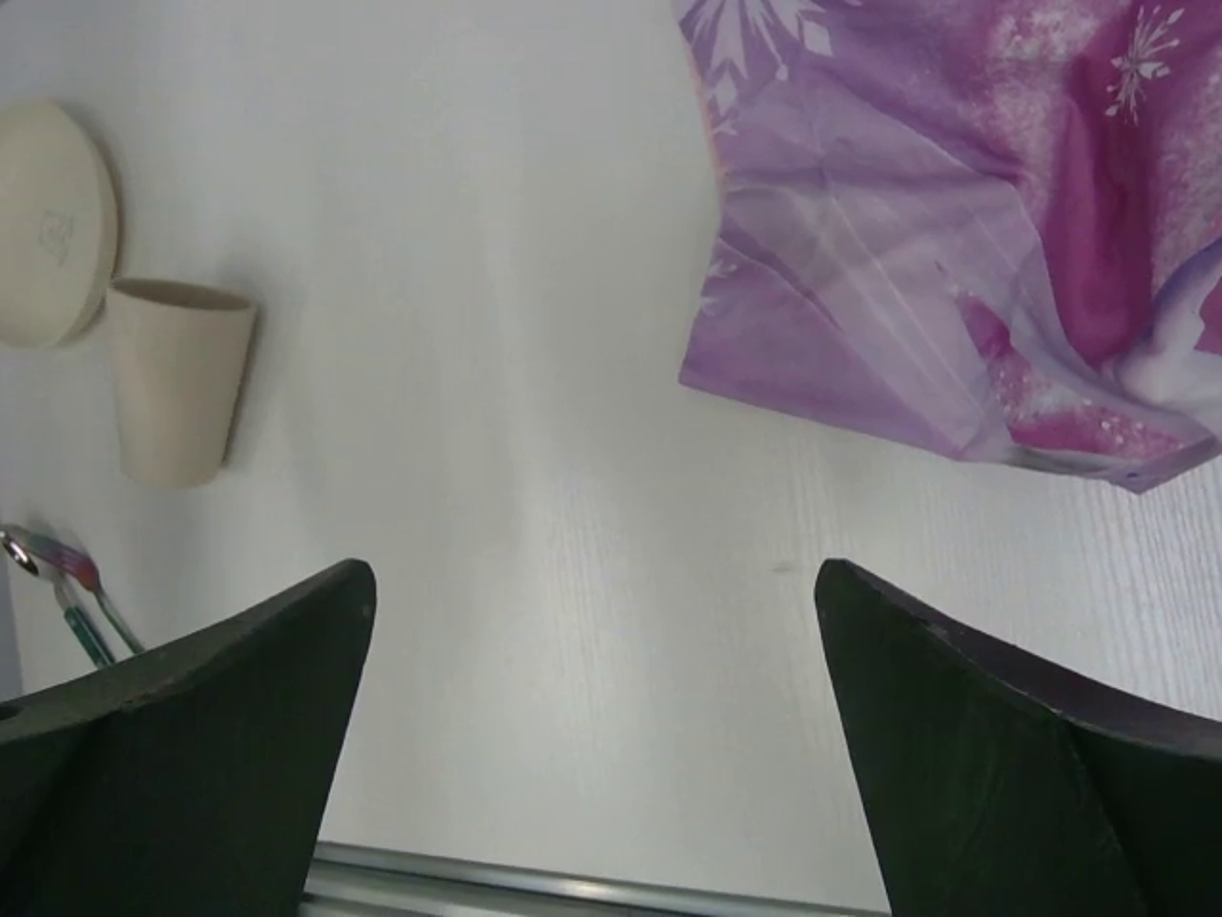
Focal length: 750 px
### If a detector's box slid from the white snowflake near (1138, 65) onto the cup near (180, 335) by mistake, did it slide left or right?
Left.

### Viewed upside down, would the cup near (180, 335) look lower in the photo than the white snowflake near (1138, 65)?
No.

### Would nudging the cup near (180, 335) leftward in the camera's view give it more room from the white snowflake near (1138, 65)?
Yes.

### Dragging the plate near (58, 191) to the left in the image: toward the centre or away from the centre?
Away from the centre.

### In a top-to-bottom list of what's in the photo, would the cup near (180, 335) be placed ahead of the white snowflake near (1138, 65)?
No.

